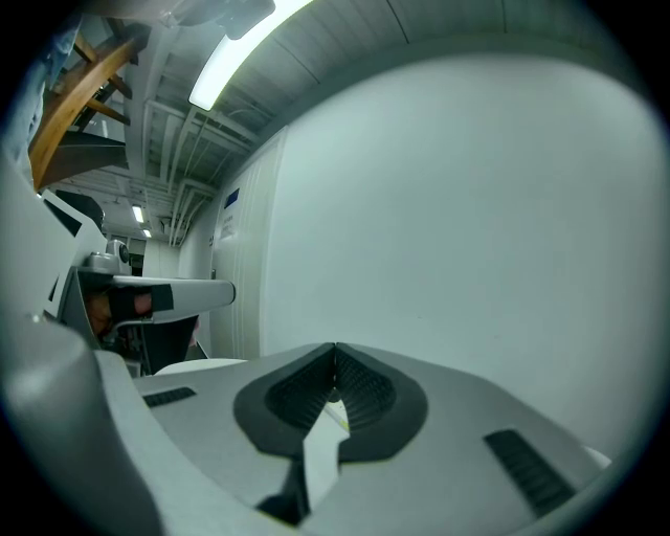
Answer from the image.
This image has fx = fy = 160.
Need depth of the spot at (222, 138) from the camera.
Its depth is about 0.856 m.
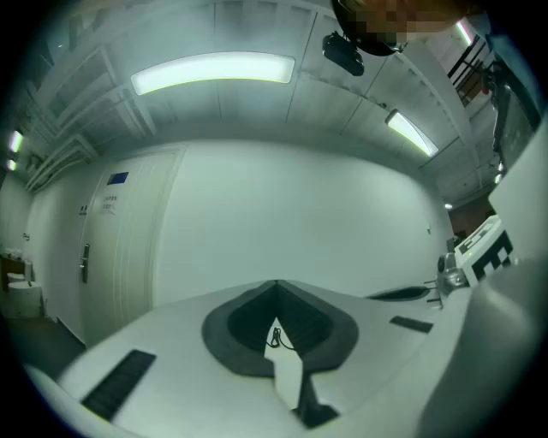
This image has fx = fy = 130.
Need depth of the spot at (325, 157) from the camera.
Its depth is about 1.101 m.
